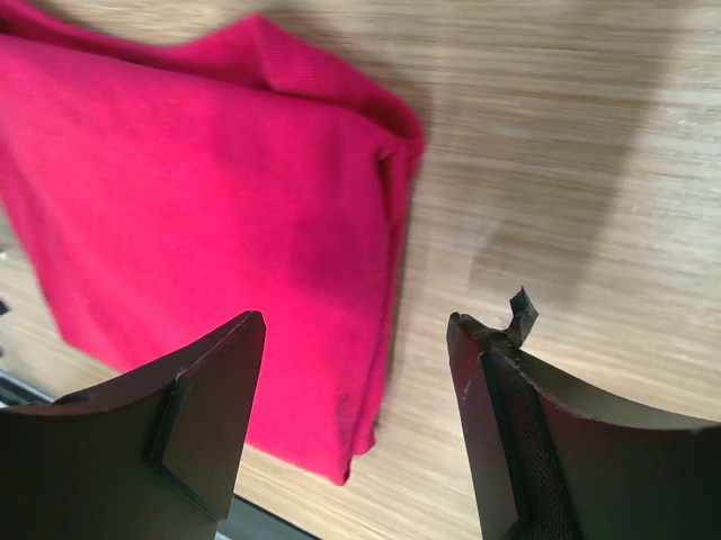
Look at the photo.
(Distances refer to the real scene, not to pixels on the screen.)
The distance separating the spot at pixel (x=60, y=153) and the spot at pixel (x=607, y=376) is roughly 23.4 centimeters.
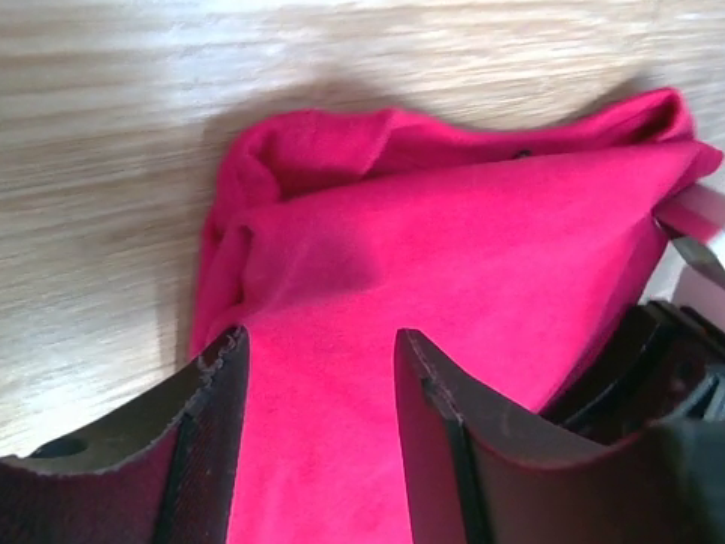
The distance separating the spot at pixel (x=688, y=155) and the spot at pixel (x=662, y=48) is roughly 4.1 centimeters.
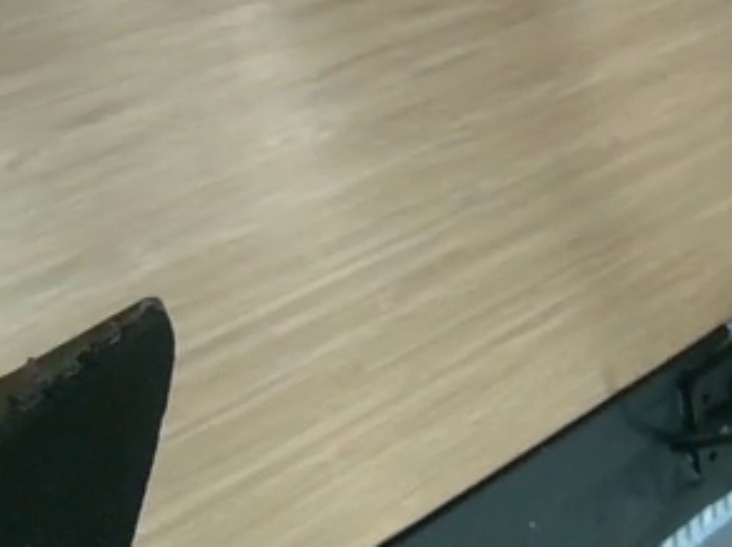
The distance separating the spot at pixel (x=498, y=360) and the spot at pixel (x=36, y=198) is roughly 21.7 centimeters.
